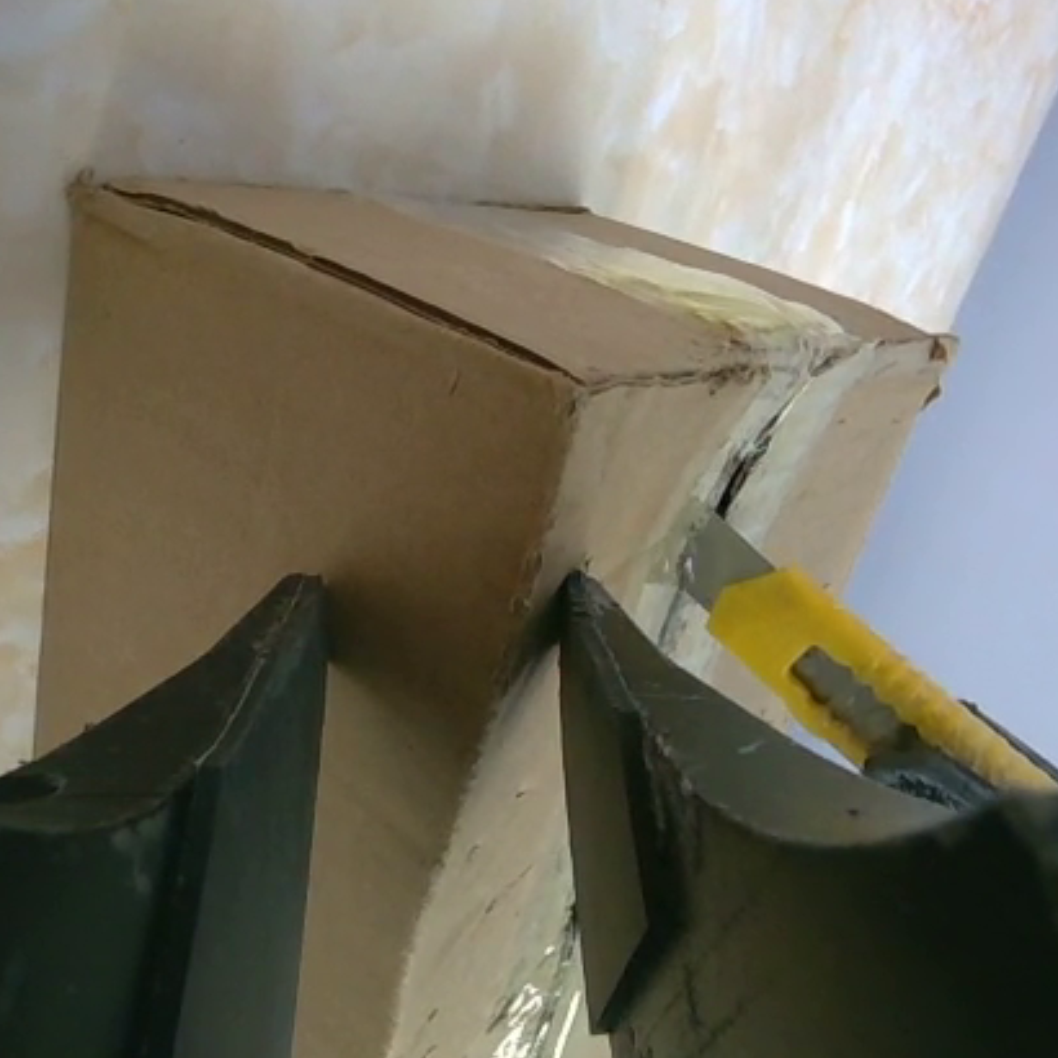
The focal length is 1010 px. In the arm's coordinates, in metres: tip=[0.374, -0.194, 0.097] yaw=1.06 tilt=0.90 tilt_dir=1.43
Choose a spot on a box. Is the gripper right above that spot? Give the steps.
Box: pixel (429, 406)
Where the gripper would land: (440, 601)
Offset right in the picture ≈ -0.003 m
Offset up in the picture ≈ 0.035 m
Picture right, in the arm's axes = (cos(yaw), sin(yaw)) = (cos(1.06), sin(1.06)) = (0.489, 0.872)
Picture up, in the arm's axes = (-sin(yaw), cos(yaw)) = (-0.872, 0.489)
Move = offset right × picture right + offset up × picture up = -0.003 × (0.489, 0.872) + 0.035 × (-0.872, 0.489) = (-0.032, 0.014) m
New position = tip + move = (0.374, -0.194) + (-0.032, 0.014) = (0.342, -0.180) m
Distance to move = √((-0.032)² + 0.014²) = 0.035 m
Lined up (within 0.02 m)? 0.035 ≥ 0.02, so no
